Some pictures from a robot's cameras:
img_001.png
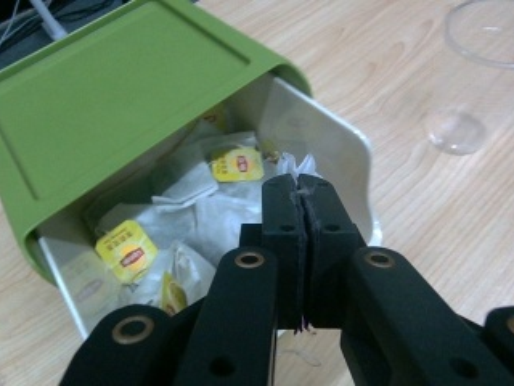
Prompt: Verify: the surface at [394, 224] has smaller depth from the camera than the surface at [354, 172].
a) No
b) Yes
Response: a)

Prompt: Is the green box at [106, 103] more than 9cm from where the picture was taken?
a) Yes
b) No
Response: a)

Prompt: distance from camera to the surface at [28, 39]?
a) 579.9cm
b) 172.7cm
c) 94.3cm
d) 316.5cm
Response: b)

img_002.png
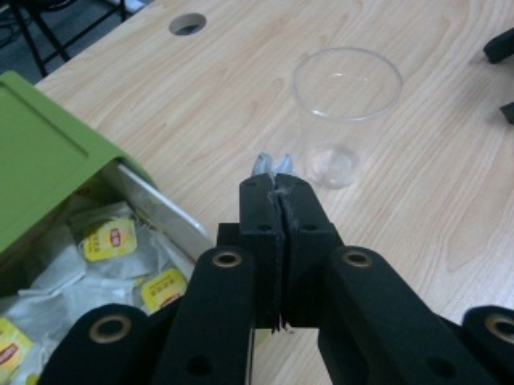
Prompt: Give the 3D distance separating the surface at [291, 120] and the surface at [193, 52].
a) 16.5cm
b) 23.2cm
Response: a)

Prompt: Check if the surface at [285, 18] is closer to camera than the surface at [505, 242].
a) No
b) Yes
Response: a)

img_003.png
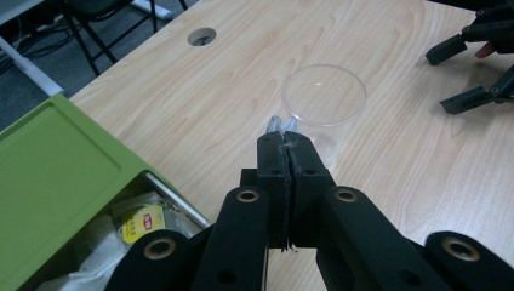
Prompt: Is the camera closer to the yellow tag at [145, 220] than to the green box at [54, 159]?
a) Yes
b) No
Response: b)

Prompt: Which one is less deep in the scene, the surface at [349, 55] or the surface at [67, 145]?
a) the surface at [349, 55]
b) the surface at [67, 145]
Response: b)

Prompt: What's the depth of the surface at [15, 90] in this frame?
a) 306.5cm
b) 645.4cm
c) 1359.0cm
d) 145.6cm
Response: d)

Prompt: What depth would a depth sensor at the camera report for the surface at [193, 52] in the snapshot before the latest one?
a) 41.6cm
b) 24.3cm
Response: a)

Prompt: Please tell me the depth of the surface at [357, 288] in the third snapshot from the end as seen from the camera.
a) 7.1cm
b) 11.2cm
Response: a)

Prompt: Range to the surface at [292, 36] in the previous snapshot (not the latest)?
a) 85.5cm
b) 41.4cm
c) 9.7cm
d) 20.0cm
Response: b)

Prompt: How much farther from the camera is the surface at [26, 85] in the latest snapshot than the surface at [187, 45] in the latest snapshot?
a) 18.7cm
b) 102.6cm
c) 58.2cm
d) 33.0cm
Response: b)

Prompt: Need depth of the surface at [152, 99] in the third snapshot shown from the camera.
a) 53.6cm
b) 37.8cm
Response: b)

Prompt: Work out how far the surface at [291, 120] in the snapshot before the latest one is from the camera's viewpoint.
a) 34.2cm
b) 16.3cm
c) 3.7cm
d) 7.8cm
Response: a)

